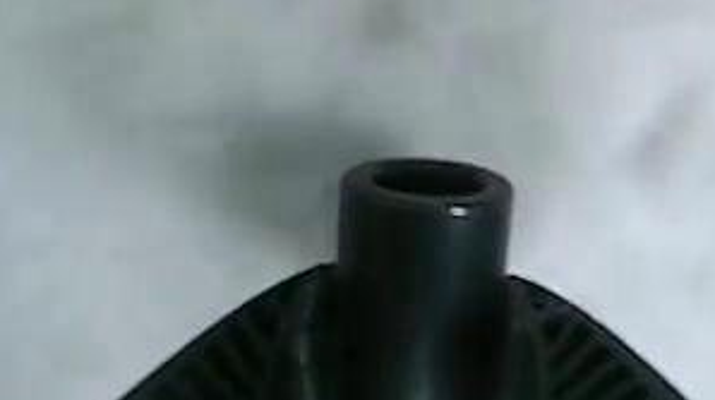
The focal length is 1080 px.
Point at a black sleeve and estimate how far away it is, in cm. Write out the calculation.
Position in the image: (421, 211)
Opposite edges: (332, 329), (504, 342)
Size in the image = √((504 - 332)² + (342 - 329)²) = 172 px
Real size ≈ 2.0 cm
Distance from the camera = focal length · real size / size in the image = 1080 · 2.0 / 172 = 12.6 cm
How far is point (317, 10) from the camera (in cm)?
12.9
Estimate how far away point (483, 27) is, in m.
0.129
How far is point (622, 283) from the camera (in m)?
0.144
